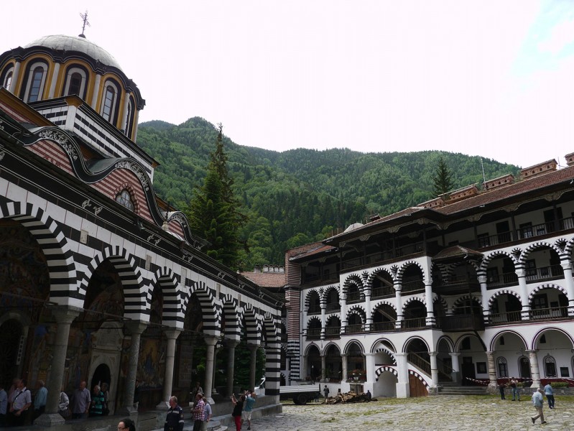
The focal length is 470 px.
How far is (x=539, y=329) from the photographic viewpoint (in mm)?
24281

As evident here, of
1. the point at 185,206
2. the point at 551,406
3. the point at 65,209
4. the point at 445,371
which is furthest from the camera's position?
the point at 185,206

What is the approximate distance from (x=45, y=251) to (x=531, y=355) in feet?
78.7

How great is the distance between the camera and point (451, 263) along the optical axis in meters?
28.8

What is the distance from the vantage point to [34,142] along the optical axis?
11211mm

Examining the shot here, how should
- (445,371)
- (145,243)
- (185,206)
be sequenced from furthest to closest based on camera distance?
(185,206)
(445,371)
(145,243)

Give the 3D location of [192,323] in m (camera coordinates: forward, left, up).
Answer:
(18.89, 3.77, -4.33)

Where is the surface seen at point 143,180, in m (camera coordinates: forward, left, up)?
(15.85, 4.83, 1.17)

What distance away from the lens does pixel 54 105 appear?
16.3 metres

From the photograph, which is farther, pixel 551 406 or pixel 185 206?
pixel 185 206

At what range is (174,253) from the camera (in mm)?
13219

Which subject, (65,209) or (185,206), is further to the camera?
(185,206)

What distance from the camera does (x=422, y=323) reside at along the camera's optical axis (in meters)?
28.8

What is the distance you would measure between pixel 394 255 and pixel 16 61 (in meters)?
23.4

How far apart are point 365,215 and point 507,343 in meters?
46.0

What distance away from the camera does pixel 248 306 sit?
18.5 meters

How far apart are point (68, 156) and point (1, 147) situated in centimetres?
548

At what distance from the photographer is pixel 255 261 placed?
6353cm

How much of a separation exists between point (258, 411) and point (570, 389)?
15393 millimetres

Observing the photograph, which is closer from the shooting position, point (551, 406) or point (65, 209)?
point (65, 209)

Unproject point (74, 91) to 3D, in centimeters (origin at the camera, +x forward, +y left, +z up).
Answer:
(1822, 821, 479)

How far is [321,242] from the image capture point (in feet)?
126

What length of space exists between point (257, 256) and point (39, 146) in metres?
53.0
